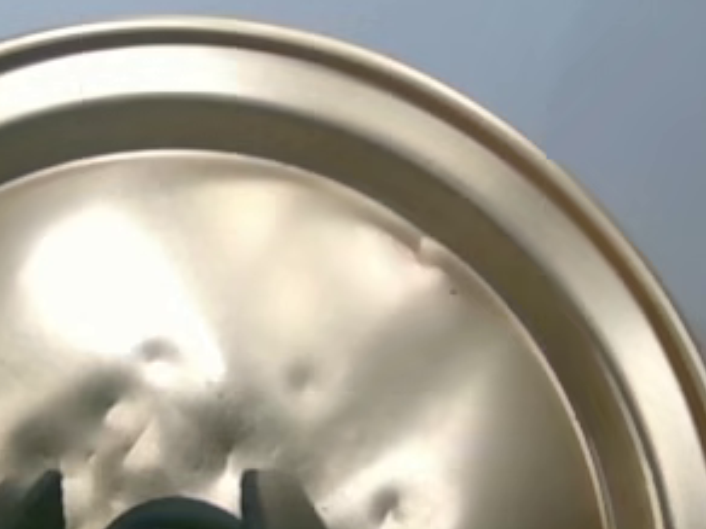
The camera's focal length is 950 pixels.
Operator: I'm trying to tell which is farther from the camera, point column 545, row 22 or point column 658, row 334.
Options: point column 545, row 22 | point column 658, row 334
Robot: point column 545, row 22
Operator: Roughly how far is point column 521, row 341 from point column 303, row 448 in the actual scene?
Robot: 0.04 meters
Operator: i need the depth for the lid at column 431, row 399
Options: 0.28 meters | 0.52 meters | 0.08 meters | 0.15 meters
Robot: 0.15 meters
Operator: Let me know the depth of point column 66, row 257.
Options: 0.08 meters | 0.15 meters
Robot: 0.15 meters
